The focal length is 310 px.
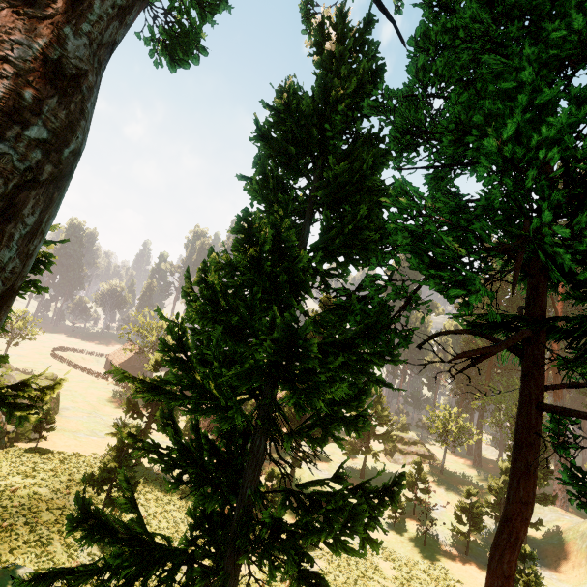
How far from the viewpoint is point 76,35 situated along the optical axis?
12.0ft

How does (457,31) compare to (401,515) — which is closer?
(457,31)

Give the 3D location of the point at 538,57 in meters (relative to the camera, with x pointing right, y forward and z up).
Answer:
(4.82, 5.98, 4.65)

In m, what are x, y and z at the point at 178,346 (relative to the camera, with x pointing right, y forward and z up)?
(-2.64, 7.16, -1.21)

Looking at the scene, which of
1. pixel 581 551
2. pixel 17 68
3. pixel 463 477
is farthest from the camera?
pixel 463 477

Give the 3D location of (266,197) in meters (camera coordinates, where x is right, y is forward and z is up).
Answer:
(-0.81, 9.35, 2.91)

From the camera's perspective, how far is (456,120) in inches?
300

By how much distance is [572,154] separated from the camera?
4391 millimetres

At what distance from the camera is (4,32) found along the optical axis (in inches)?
124

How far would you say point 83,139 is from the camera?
3863 mm

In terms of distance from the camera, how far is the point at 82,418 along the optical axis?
1618 inches

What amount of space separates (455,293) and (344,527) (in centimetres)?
528

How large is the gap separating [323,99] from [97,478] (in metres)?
23.9

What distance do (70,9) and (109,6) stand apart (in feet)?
2.13

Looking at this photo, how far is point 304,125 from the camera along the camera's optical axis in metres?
9.87

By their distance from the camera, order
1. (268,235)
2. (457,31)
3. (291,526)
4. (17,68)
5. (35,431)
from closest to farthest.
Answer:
(17,68), (268,235), (291,526), (457,31), (35,431)

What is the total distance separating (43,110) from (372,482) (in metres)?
52.2

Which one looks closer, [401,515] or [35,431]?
[35,431]

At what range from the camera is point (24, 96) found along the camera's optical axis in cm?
315

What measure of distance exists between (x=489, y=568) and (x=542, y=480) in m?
35.1

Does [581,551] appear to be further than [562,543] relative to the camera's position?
No

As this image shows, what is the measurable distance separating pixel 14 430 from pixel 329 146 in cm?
3508

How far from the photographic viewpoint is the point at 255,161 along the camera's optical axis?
10.8 meters
